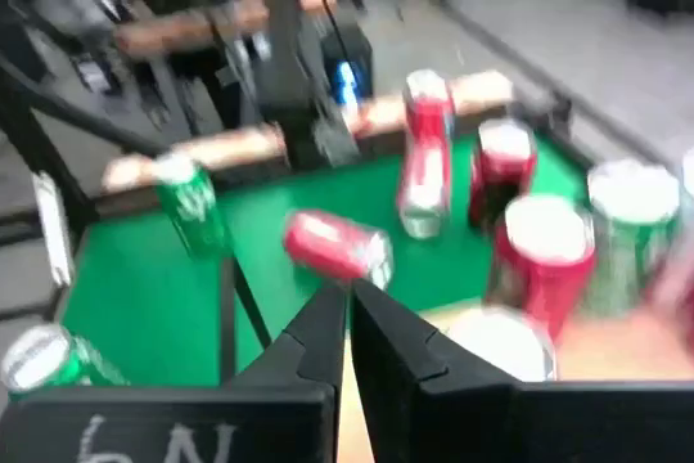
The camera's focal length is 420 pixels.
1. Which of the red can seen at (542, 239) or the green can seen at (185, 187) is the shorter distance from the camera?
red can
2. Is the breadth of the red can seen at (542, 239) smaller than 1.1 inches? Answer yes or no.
no
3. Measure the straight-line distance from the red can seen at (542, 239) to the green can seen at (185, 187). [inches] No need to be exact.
15
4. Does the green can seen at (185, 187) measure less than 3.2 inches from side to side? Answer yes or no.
yes
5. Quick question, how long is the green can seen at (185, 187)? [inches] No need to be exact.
5
